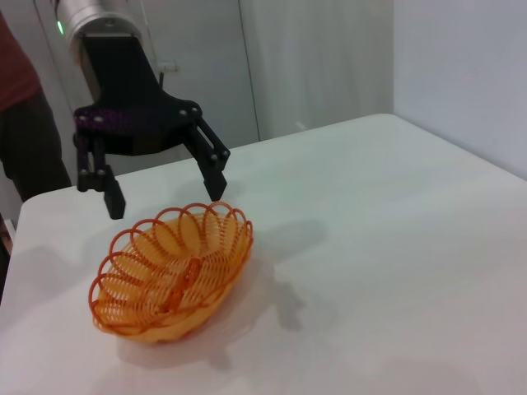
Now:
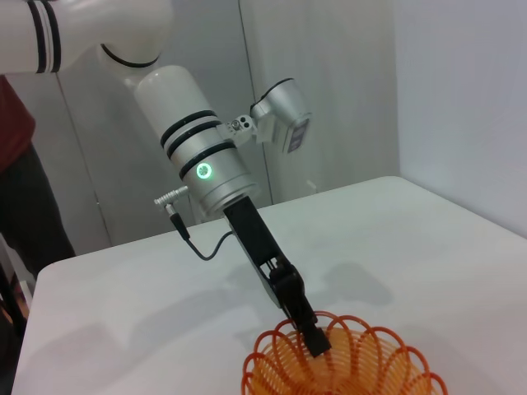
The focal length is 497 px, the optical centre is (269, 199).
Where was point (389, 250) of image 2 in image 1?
[379, 187]
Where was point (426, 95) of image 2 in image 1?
[423, 27]
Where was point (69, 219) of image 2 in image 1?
hidden
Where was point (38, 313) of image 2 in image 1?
[21, 244]
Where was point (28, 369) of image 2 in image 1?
[12, 299]
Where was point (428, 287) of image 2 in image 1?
[417, 223]
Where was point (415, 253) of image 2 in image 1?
[405, 190]
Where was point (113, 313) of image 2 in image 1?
[98, 246]
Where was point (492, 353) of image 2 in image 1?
[478, 286]
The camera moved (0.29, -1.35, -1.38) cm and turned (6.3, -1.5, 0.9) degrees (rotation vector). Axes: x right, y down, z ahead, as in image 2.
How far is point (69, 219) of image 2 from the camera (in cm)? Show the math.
Match in image 1: hidden, so can't triangulate
Depth by eye: about 211.2 cm
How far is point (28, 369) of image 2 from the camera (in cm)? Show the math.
Match in image 1: (12, 299)
Lens distortion: small
With the camera's turn undone = (12, 299) rotated by (-6.3, 1.5, -0.9) degrees = (23, 360)
Shift in y = 360 - 369 = -9 px, too small to triangulate
Depth by eye: about 51.5 cm
